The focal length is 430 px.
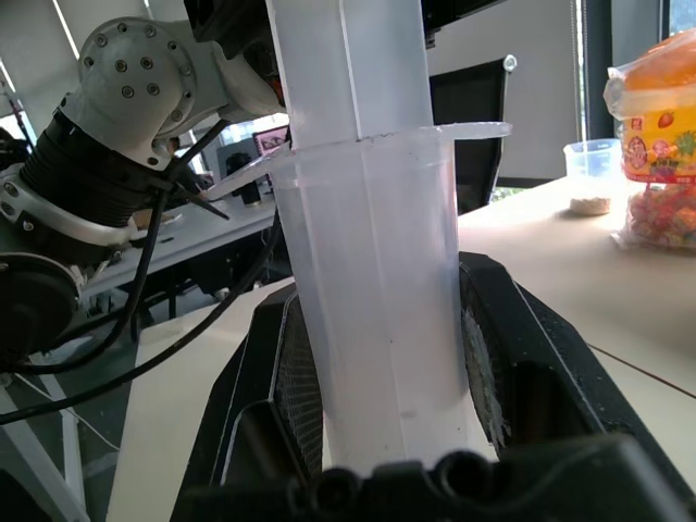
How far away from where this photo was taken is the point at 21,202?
0.710ft

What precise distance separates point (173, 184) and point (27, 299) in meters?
0.097

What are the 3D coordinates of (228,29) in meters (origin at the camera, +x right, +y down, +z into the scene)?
(-0.044, -0.089, 0.164)

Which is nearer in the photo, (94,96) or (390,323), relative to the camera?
(390,323)

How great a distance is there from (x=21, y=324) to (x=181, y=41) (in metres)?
0.169

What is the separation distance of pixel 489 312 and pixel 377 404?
0.030m

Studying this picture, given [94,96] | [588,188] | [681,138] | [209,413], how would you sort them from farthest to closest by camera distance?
[588,188]
[681,138]
[94,96]
[209,413]

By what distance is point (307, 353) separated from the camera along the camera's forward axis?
0.085 metres

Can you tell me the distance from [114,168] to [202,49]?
2.90 inches

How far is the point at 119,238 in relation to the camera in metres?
0.250

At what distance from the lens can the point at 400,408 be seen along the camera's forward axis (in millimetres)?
84

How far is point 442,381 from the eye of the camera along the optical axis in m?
0.084

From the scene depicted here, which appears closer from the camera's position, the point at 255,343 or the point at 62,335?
the point at 255,343

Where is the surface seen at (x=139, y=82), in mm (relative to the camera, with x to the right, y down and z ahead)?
(-95, -84, 200)

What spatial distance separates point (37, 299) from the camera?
8.88 inches

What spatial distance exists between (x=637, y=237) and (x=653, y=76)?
0.527ft

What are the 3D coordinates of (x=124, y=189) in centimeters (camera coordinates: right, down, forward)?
(-11.5, -3.8, 22.5)

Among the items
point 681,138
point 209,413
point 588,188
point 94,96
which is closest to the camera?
point 209,413

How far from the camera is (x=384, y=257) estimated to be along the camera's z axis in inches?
2.98

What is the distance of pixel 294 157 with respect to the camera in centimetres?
7.4

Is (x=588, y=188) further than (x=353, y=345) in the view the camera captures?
Yes

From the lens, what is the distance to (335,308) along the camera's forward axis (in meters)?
0.079

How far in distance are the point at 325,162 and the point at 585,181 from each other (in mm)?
627
